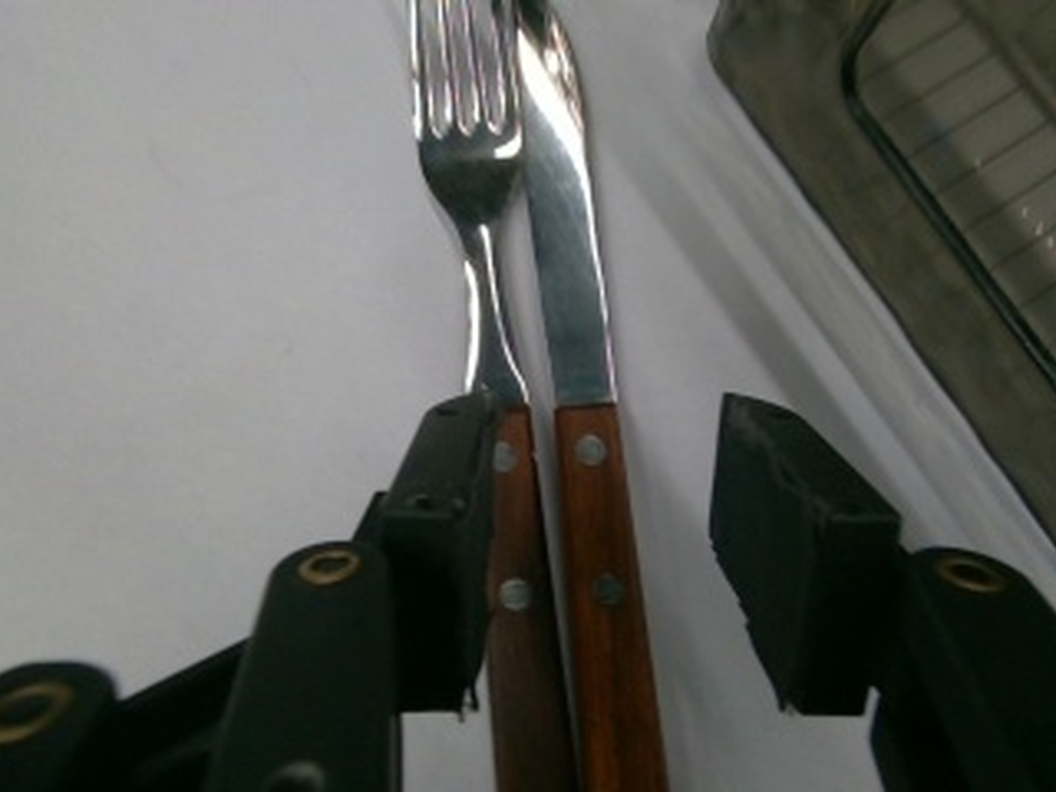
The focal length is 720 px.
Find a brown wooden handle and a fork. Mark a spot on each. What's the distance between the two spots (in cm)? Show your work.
Brown wooden handle: at (618, 717), depth ≈ 13.4 cm
Fork: at (460, 37), depth ≈ 16.8 cm
Offset across the image ≈ 14.8 cm
Depth offset = 16.8 - 13.4 = 3.4 cm
Distance = √(offset across the image² + depth offset²) = √(14.8² + 3.4²) = 15.2 cm
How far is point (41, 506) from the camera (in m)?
0.15
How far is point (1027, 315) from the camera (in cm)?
12.5
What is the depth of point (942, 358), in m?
0.15
